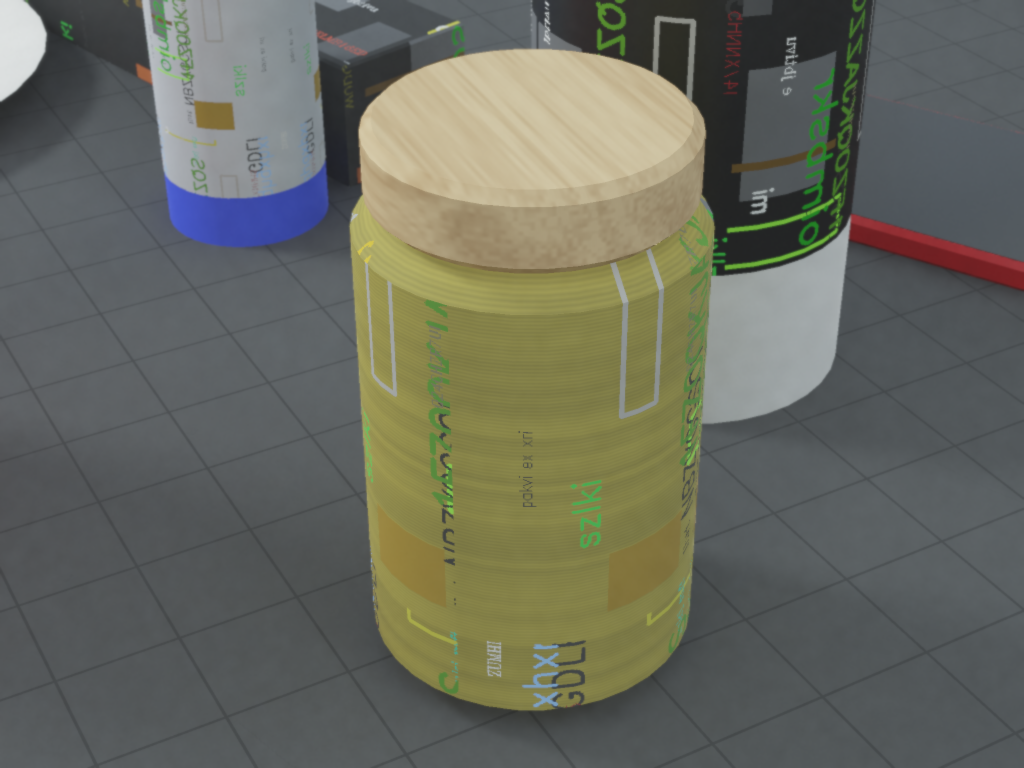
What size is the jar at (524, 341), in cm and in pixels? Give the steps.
Real size: about 12.1 cm
Opposite edges: (501, 707), (544, 49)
Apparent size = sqrt((544 - 501)^2 + (707 - 49)^2) = 659 px
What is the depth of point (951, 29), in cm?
61.0
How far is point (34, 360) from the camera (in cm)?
44.2
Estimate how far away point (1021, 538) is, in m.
0.38
